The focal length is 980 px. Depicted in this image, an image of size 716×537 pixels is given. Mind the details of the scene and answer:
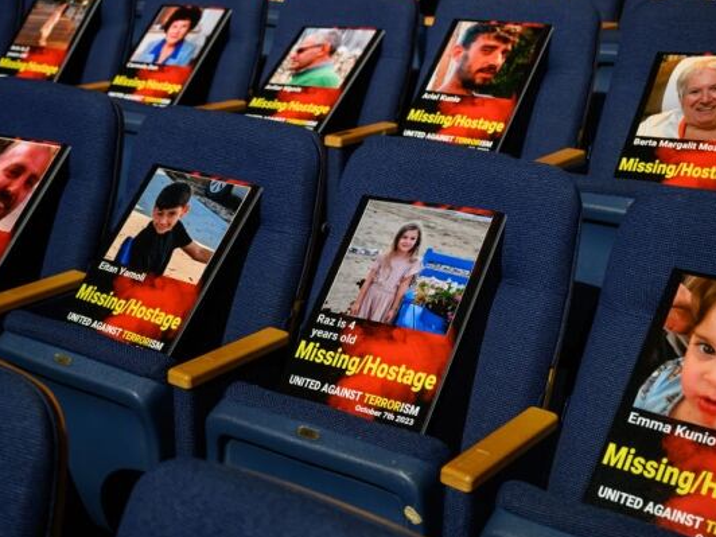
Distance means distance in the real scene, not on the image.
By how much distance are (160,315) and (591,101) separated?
3.27 feet

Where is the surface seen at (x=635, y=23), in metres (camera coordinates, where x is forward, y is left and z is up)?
(1.50, -0.42, 0.37)

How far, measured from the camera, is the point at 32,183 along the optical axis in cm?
132

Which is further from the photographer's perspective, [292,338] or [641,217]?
[292,338]

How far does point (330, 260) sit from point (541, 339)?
269 mm

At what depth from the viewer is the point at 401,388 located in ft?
3.15

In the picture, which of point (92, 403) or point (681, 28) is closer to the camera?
point (92, 403)

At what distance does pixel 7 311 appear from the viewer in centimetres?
116

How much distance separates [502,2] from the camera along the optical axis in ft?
5.31

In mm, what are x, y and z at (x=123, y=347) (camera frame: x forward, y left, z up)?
(1025, 247, -83)

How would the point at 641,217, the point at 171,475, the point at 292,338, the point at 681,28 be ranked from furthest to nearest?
1. the point at 681,28
2. the point at 292,338
3. the point at 641,217
4. the point at 171,475

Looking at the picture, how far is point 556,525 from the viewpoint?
767mm

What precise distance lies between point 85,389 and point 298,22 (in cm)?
98

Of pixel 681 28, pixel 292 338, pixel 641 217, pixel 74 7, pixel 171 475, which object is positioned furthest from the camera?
pixel 74 7

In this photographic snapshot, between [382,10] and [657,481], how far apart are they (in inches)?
42.4

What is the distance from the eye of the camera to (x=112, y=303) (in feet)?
3.72

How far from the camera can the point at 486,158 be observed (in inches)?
41.5

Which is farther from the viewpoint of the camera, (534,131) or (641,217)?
(534,131)

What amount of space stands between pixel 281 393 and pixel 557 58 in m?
0.83

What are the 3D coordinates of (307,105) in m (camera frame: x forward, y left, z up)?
(1.64, 0.08, 0.27)

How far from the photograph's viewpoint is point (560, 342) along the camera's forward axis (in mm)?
1013

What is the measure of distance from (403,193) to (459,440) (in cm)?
28

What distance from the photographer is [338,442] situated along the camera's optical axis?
0.87m
